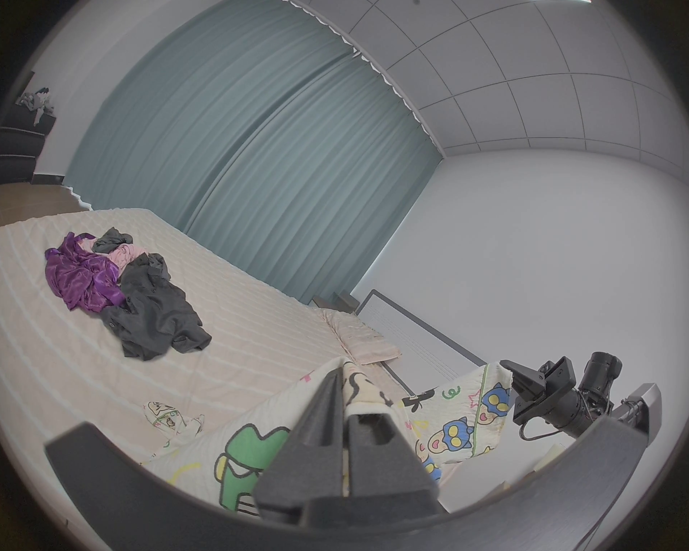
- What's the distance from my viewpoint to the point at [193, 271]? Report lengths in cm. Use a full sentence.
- From where the picture was taken, the point at [193, 271] is about 74.4cm away.
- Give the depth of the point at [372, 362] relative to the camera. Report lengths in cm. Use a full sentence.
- The camera is separated from the point at [372, 362] by 116.3cm.
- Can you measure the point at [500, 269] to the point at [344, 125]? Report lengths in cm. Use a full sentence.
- The distance from the point at [500, 269] to the point at [344, 125] is 181.7cm.
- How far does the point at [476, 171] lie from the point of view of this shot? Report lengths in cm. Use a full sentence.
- From the lens, the point at [476, 171] is about 160.2cm away.
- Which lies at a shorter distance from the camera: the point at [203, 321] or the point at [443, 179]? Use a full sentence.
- Measured from the camera, the closer of the point at [203, 321] and the point at [443, 179] is the point at [203, 321].
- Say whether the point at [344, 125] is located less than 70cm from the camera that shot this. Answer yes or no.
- No
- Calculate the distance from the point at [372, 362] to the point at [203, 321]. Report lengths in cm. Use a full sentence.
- A straight line from the point at [372, 362] to the point at [203, 321] would be 100.6cm long.
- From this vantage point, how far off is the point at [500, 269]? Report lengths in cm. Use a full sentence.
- The point at [500, 269] lies at roughly 105.4cm from the camera.
